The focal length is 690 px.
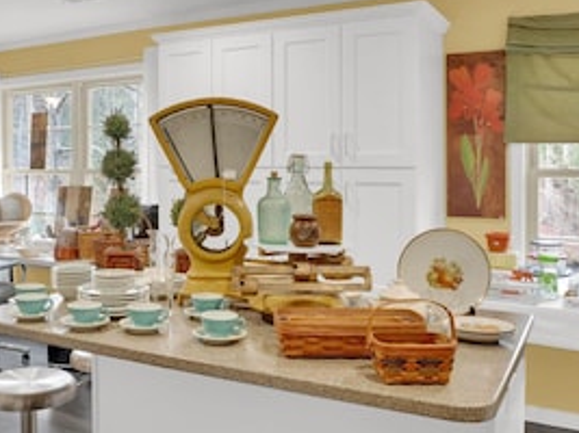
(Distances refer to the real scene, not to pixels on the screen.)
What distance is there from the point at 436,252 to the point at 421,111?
1.97 metres

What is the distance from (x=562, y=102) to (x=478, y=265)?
227 centimetres

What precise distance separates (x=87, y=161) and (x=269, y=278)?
400 centimetres

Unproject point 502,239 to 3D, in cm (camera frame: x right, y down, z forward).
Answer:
(114, 12, 412)

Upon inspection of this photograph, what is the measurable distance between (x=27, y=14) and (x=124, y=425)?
361 cm

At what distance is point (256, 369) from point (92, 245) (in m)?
1.48

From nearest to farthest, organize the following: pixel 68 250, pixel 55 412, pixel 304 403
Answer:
pixel 304 403, pixel 68 250, pixel 55 412

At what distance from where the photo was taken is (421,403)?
56.6 inches

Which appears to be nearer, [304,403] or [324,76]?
[304,403]

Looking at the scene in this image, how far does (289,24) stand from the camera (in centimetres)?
404

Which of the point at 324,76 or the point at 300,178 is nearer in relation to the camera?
the point at 300,178

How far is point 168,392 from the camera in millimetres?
2048

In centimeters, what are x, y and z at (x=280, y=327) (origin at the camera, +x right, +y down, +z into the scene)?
(-3, 27, 173)

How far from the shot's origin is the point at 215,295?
2.05 m

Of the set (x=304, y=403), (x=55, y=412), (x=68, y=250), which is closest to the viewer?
(x=304, y=403)

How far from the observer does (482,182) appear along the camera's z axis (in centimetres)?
418

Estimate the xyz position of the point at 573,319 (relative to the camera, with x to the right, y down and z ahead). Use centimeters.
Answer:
(127, 47, 347)

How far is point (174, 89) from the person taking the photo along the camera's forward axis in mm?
4388

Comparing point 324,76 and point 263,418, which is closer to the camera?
point 263,418

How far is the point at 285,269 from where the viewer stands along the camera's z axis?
2.03m

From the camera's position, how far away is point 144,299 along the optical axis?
2.17 meters

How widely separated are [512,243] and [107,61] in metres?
3.22

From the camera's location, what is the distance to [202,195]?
2090 mm
